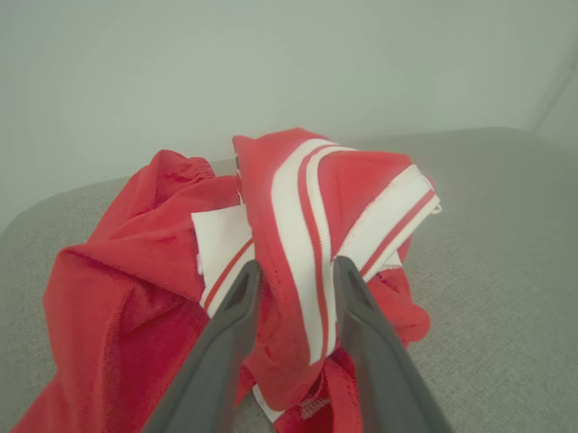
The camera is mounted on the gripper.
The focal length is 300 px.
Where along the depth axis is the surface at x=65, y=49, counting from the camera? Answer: roughly 372 millimeters
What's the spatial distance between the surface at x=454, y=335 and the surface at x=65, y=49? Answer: roughly 512 millimeters
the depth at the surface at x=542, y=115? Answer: roughly 839 millimeters
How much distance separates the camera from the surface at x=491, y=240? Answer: roughly 259 millimeters
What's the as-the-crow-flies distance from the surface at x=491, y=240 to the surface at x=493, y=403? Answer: roughly 152 millimeters
